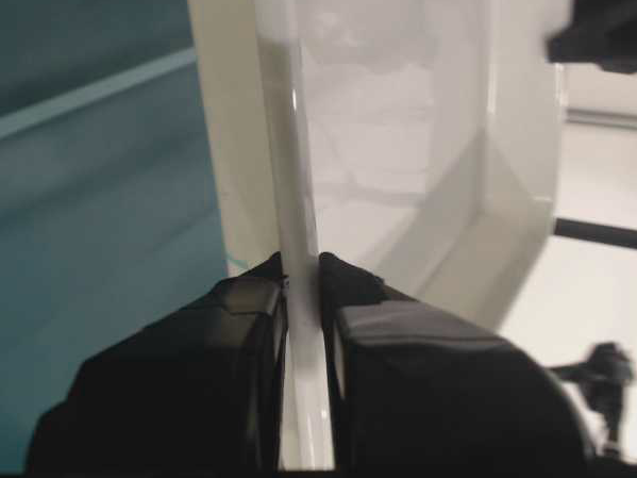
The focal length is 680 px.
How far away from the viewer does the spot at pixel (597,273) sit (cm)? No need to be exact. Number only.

148

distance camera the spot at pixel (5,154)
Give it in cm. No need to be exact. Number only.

46

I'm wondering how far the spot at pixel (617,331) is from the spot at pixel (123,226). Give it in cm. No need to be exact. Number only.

129

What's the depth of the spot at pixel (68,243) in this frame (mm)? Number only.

517

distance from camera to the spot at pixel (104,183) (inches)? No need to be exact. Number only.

21

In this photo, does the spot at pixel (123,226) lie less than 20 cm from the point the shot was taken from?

no

